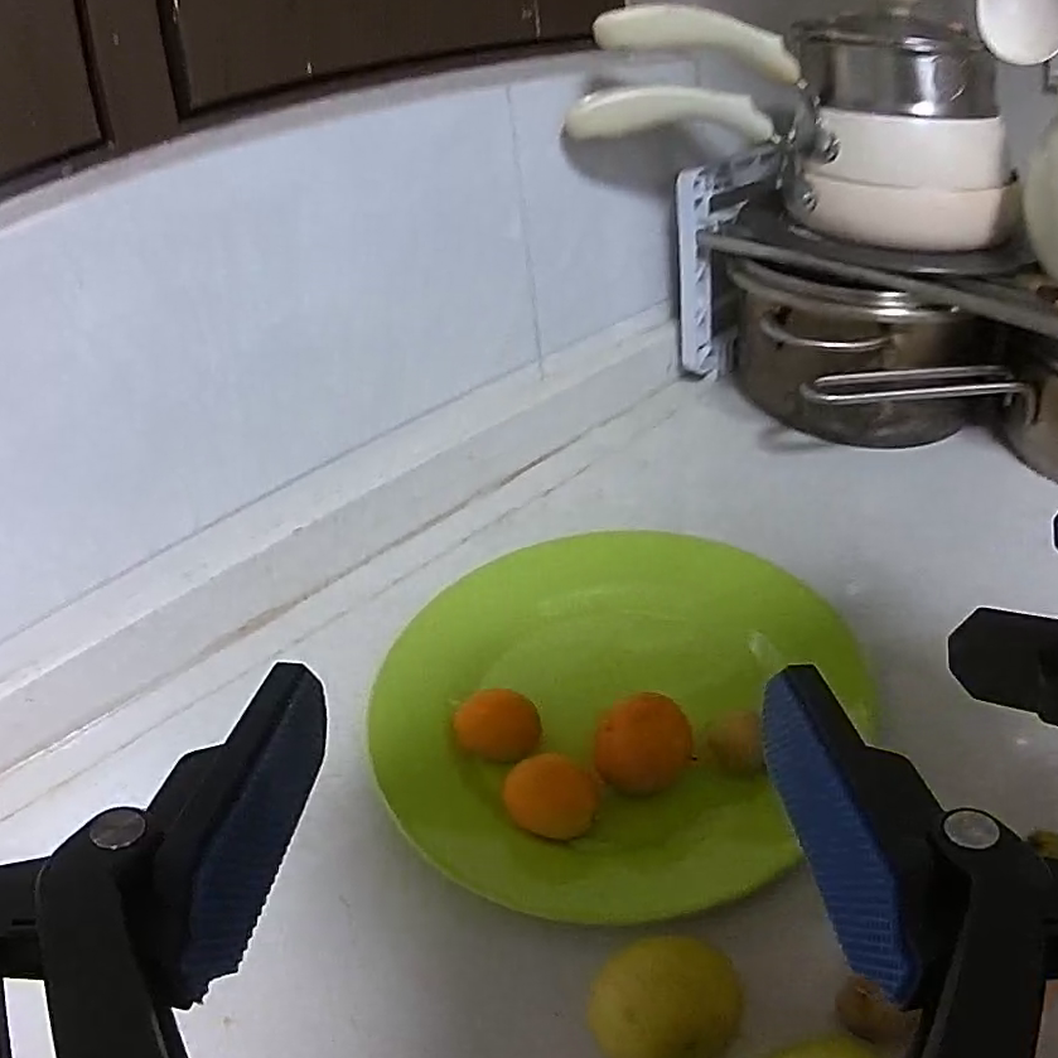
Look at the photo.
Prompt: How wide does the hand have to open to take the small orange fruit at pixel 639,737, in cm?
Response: 4.0

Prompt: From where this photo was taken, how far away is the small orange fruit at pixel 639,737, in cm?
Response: 28.5

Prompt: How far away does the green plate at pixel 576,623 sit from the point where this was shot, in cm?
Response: 38.7

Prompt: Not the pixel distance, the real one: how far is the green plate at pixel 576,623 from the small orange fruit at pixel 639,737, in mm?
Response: 107

